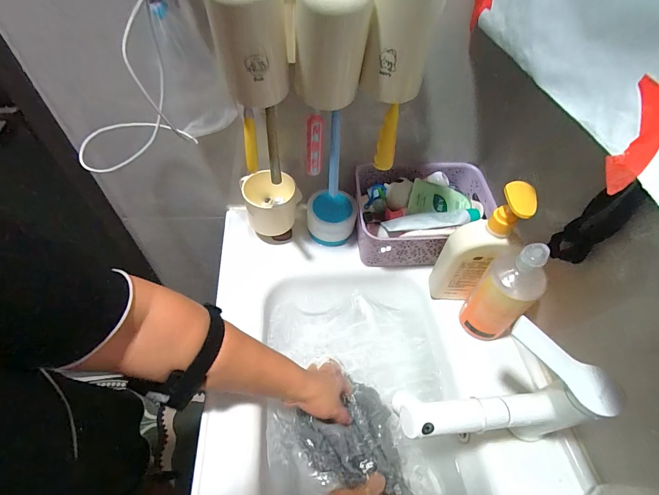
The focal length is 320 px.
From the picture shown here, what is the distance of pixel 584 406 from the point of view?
0.29 meters

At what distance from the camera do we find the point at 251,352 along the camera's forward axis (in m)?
0.36

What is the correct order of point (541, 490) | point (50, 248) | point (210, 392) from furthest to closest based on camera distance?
point (50, 248)
point (541, 490)
point (210, 392)

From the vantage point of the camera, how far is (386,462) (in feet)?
1.49

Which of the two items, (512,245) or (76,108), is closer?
(512,245)

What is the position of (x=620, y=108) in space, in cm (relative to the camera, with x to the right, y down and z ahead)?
(19.7, -9.4, 21.8)

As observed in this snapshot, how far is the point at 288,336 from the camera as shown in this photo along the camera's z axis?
524mm

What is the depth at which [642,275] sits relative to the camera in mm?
405

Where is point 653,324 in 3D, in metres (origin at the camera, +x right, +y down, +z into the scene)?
(0.409, 0.098, 0.406)

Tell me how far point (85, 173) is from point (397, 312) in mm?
600

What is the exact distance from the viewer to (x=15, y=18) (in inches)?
14.63

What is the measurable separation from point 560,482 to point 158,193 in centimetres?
73.5

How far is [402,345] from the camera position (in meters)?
0.59

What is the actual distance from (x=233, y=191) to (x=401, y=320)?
1.291ft

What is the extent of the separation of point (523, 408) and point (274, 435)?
0.32 meters

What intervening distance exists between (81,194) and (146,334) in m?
0.42

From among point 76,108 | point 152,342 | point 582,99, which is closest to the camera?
point 582,99

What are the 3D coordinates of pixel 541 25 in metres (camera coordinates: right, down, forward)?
(0.190, -0.198, 0.288)

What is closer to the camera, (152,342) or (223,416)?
(152,342)

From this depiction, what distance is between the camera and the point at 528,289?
1.300ft

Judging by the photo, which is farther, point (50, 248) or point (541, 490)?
point (50, 248)

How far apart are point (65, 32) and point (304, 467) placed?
64.8 centimetres

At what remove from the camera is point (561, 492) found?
0.40m
